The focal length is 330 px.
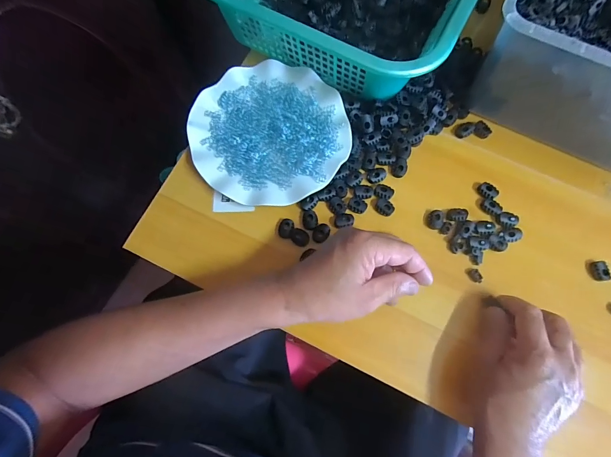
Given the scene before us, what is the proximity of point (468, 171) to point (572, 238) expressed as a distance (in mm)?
137

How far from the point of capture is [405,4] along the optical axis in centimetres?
40.3

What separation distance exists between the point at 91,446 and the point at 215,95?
44.6 centimetres

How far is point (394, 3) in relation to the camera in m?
0.406

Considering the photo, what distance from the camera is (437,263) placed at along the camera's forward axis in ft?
1.212

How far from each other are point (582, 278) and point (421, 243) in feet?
0.591

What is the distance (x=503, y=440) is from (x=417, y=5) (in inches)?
18.57

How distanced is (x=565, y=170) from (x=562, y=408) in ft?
0.865

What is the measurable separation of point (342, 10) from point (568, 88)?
267mm

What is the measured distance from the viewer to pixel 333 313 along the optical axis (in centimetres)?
26.9

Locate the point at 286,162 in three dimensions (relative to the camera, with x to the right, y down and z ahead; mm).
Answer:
(-22, -77, 380)

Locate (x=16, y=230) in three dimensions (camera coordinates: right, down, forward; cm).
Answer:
(-52.9, 0.3, 60.0)

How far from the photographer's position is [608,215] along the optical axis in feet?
1.246

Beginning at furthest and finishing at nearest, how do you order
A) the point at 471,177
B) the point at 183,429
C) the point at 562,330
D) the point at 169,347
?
the point at 471,177 > the point at 183,429 > the point at 562,330 > the point at 169,347

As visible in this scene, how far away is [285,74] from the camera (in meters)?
0.406

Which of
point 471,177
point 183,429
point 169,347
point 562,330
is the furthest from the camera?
point 471,177

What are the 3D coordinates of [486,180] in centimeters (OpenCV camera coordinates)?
(21.6, -5.7, 38.9)

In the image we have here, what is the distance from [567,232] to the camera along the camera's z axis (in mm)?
379

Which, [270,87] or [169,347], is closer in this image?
[169,347]

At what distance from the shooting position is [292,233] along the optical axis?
370mm

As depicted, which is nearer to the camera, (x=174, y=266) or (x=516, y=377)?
(x=516, y=377)

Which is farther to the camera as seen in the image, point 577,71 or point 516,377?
point 577,71

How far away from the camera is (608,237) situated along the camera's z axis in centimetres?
37.5
